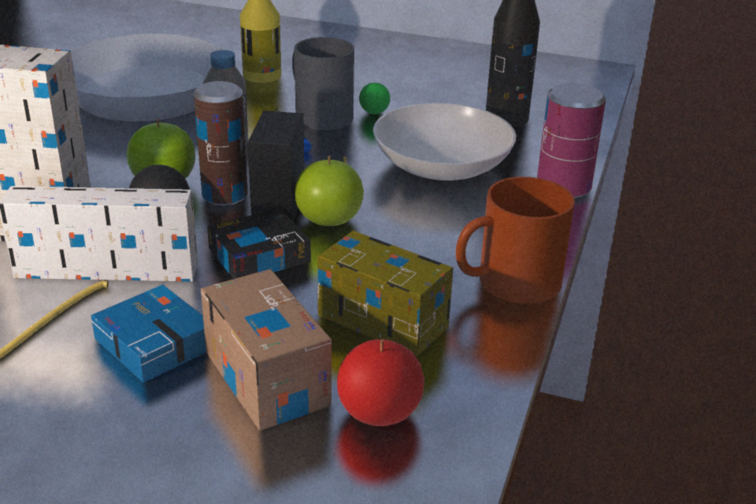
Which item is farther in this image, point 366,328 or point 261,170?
point 261,170

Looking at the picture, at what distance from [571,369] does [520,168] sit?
0.743m

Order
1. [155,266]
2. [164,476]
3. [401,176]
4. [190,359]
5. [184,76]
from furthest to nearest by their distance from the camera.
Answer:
[184,76], [401,176], [155,266], [190,359], [164,476]

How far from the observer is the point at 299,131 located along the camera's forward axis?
109.7 cm

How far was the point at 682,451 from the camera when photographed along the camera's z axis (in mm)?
1786

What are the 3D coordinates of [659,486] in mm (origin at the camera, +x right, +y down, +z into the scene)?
(489, 407, 1712)

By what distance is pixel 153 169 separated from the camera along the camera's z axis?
1058mm

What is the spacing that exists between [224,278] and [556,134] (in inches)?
16.24

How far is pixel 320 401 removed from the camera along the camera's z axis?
0.833 metres

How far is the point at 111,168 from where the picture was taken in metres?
1.201

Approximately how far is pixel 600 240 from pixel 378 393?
3.316ft

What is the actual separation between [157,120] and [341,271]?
13.89 inches

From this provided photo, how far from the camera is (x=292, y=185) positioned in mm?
1077

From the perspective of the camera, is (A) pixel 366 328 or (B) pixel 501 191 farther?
(B) pixel 501 191

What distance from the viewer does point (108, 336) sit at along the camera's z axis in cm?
88.5

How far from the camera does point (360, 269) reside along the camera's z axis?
2.948 ft

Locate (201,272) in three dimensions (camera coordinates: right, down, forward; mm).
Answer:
(-182, 21, 1013)
